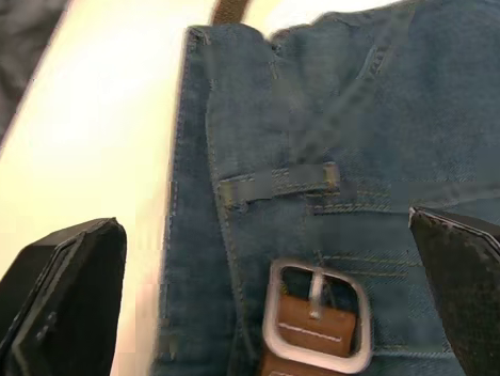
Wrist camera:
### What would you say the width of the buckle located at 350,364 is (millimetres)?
34 millimetres

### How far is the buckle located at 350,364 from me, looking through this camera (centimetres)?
13 centimetres

